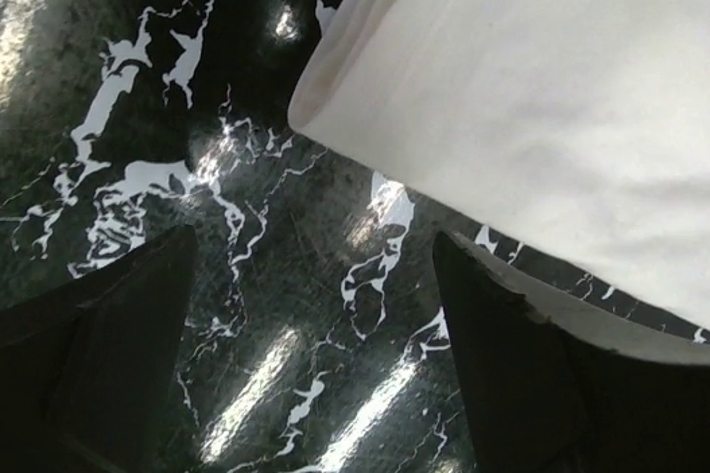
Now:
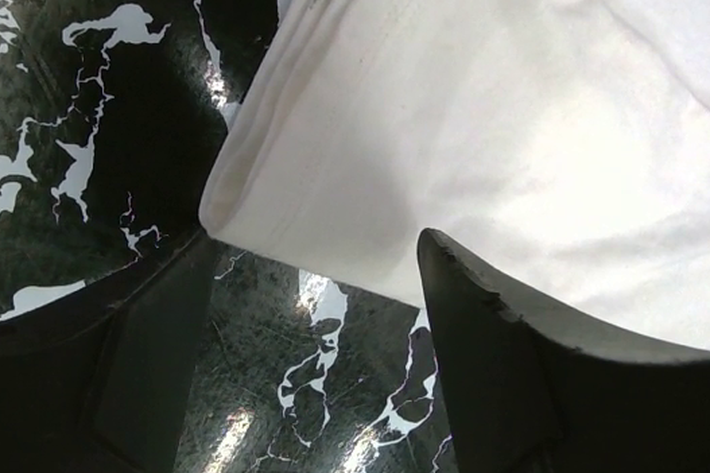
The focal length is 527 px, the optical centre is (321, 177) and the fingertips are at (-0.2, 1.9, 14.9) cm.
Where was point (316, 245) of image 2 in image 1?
[393, 152]
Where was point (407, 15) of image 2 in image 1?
out of view
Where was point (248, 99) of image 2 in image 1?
[343, 5]
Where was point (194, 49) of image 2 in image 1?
out of view
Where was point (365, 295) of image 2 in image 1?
[432, 206]
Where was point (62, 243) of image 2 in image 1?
[169, 125]
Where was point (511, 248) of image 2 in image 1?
[579, 177]
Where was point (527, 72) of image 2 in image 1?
out of view
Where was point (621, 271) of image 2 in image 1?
[692, 214]
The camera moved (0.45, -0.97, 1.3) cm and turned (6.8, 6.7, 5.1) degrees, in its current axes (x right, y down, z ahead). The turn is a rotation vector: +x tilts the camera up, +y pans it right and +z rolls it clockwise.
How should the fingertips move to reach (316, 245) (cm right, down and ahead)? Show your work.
Same point in image 1: (393, 152)
Lens distortion: small
With the camera's turn undone = (393, 152) rotated by (-6.8, -6.7, -5.1) degrees = (331, 211)
Disparity in y = 211 - 245 = -34 px
Pixels from centre = 211 - 177 = 34 px
Depth = (focal length * move down - pixels from centre * move ahead) / disparity = (527 * (-0.97) - 34 * 1.3) / (-34) = (-511.19 - 44.2) / (-34) = -555.39 / (-34) = 16.3 cm
Right of the camera = (x - centre x) * depth / focal length = (316 - 321) * 16.3 / 527 = -0.2 cm
Down from the camera = (y - centre y) * depth / focal length = (245 - 177) * 16.3 / 527 = 2.1 cm
From the fingertips = (right, down, depth) - fingertips = (-0.2, 2.1, 16.3) - (-0.2, 1.9, 14.9) = (0.0, 0.2, 1.4) cm
Would closing now pinch that exact spot? maybe
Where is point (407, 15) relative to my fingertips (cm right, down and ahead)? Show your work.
Same point in image 1: out of view, so can't triangulate
Estimated depth ≈ 14.6 cm
Right of the camera = (x - centre x) * depth / focal length = (407 - 321) * 14.6 / 527 = 2.4 cm
Down from the camera = (y - centre y) * depth / focal length = (15 - 177) * 14.6 / 527 = -4.5 cm
From the fingertips = (right, down, depth) - fingertips = (2.4, -4.5, 14.6) - (-0.2, 1.9, 14.9) = (2.6, -6.4, -0.3) cm
Would closing now pinch that exact spot? no
